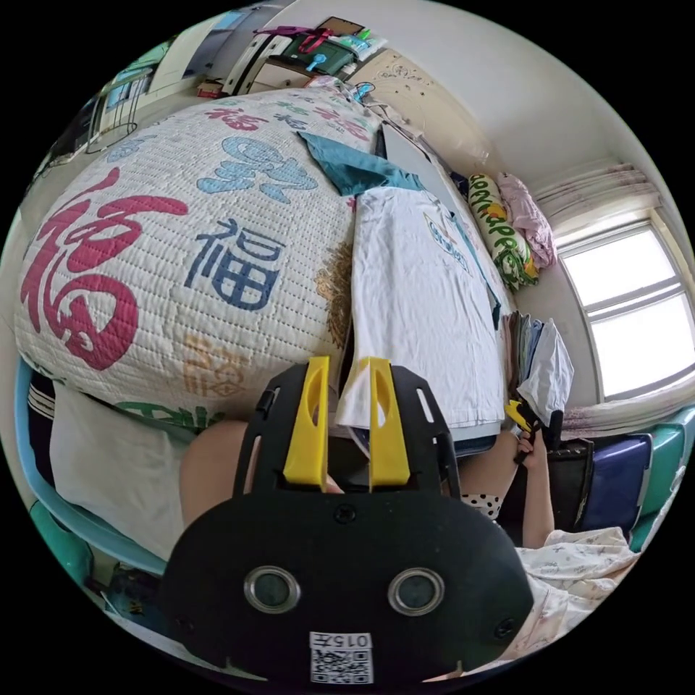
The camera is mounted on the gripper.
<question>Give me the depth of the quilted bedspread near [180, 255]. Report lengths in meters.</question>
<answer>It's about 0.138 meters away.</answer>
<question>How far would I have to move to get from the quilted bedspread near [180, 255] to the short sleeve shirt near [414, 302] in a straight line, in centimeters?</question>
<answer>Straight line: 32.3 centimeters.</answer>
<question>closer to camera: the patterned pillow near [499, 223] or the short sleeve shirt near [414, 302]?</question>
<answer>Looks like the short sleeve shirt.</answer>
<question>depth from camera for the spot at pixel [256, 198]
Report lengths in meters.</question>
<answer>It's about 0.205 meters away.</answer>
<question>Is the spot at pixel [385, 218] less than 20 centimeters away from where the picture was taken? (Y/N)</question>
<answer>N</answer>
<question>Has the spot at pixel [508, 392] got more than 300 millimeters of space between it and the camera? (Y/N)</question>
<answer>Y</answer>
